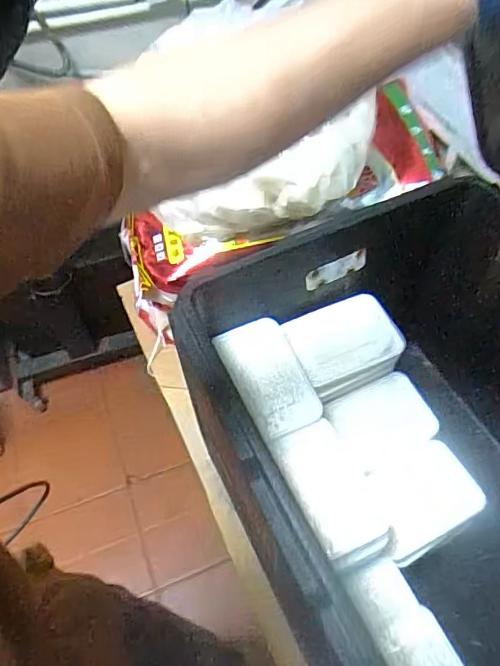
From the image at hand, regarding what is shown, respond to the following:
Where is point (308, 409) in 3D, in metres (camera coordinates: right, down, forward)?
(0.077, 0.101, 0.677)

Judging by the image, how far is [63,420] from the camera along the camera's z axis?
1.61 metres

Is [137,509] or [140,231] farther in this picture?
[137,509]

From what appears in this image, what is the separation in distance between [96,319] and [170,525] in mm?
685

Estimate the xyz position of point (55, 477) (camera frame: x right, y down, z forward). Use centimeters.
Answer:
(-57.5, 42.8, 151.0)

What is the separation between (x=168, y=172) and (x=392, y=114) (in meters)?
0.69

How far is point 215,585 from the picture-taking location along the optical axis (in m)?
1.33

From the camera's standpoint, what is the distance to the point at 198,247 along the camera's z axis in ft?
2.88

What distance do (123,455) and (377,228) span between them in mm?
1127

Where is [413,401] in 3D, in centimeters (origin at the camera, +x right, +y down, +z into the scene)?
(25.1, 10.5, 78.2)

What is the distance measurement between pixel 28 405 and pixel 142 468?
432mm

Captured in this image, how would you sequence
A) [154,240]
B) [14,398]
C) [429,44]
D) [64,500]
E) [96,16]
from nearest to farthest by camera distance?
[429,44], [154,240], [96,16], [64,500], [14,398]

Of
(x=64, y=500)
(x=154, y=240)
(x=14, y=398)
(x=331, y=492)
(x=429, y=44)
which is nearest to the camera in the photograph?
(x=429, y=44)

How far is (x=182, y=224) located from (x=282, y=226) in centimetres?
16.6

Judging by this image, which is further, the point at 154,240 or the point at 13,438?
the point at 13,438

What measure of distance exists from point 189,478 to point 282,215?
0.95 meters

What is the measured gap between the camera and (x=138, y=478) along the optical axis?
1.50m

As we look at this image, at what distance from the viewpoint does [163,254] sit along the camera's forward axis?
88.9 centimetres

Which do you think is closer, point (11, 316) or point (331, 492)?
point (331, 492)

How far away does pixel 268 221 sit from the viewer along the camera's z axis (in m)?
0.79

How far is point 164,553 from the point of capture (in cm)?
139.0

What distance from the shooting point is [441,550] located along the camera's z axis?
0.84 m

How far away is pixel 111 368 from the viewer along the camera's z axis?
5.585ft
